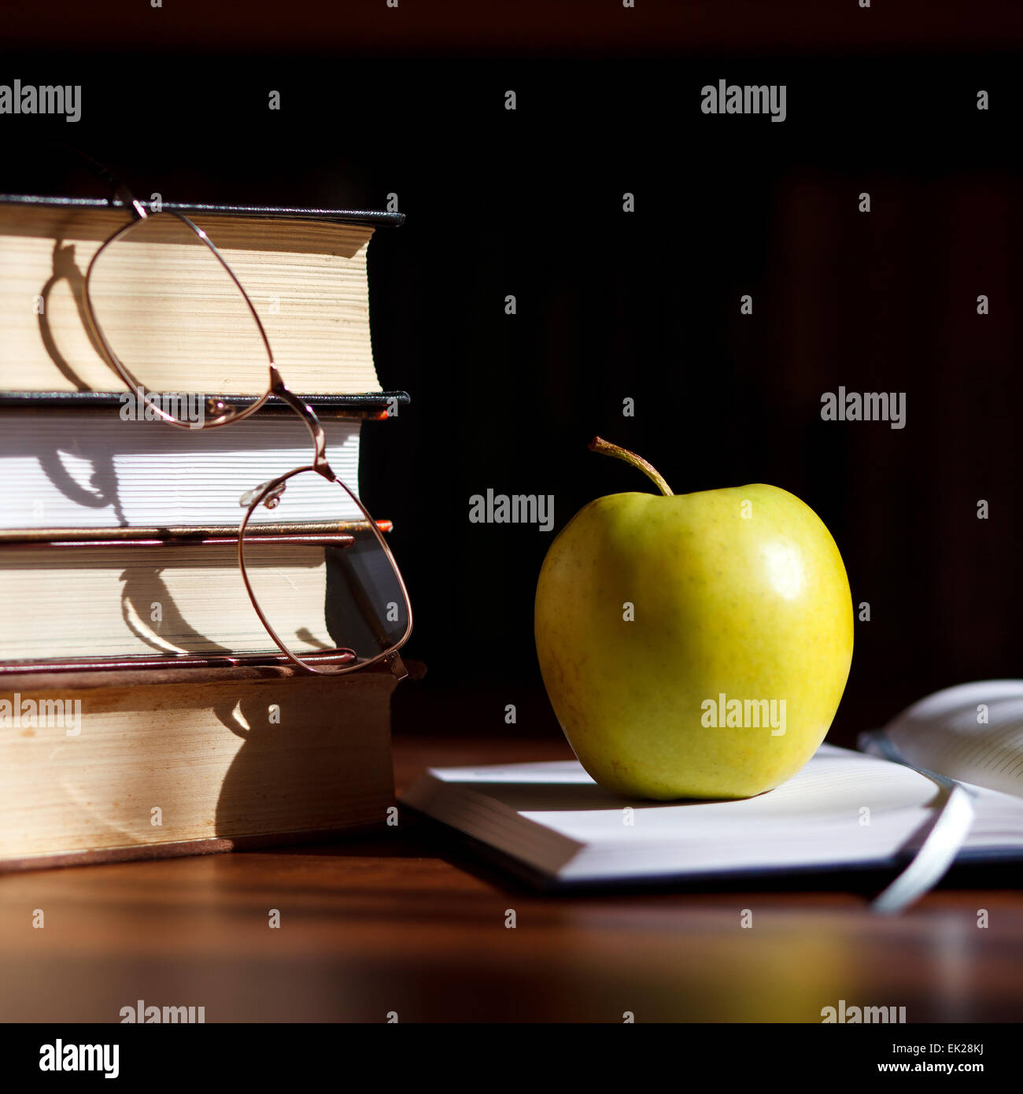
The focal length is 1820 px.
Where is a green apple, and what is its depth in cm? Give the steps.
Pixel: (692, 638)
Edges: (644, 460), (712, 796)
Apparent size = √((712 - 644)² + (796 - 460)²) = 343 px
Physical size ≈ 7.5 cm
Depth = focal length × physical size / apparent size = 1820 × 7.5 / 343 = 39.8 cm
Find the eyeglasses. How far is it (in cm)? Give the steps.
Pixel: (237, 355)
Edges: (79, 153), (398, 674)
Apparent size = √((398 - 79)² + (674 - 153)²) = 611 px
Physical size ≈ 13.4 cm
Depth = focal length × physical size / apparent size = 1820 × 13.4 / 611 = 39.9 cm
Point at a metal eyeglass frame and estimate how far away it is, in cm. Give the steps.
Pixel: (238, 415)
Edges: (89, 157), (400, 678)
Apparent size = √((400 - 89)² + (678 - 157)²) = 607 px
Physical size ≈ 13.2 cm
Depth = focal length × physical size / apparent size = 1820 × 13.2 / 607 = 39.6 cm
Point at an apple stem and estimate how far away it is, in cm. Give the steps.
Pixel: (633, 460)
Edges: (593, 437), (673, 494)
Apparent size = √((673 - 593)² + (494 - 437)²) = 98 px
Physical size ≈ 2.4 cm
Depth = focal length × physical size / apparent size = 1820 × 2.4 / 98 = 44.6 cm
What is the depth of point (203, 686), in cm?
39.2
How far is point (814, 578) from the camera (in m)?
0.41
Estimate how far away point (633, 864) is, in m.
0.35
